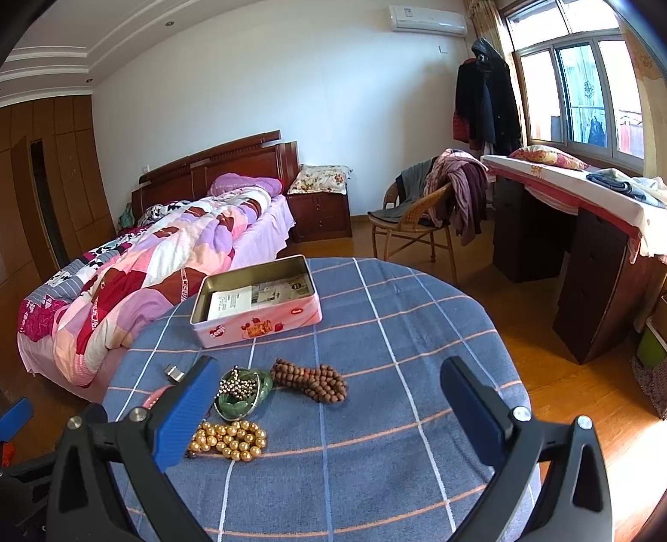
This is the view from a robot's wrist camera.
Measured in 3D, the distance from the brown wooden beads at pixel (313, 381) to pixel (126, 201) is 366.3 cm.
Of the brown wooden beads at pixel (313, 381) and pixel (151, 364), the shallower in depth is the brown wooden beads at pixel (313, 381).
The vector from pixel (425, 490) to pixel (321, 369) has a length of 18.0 cm.
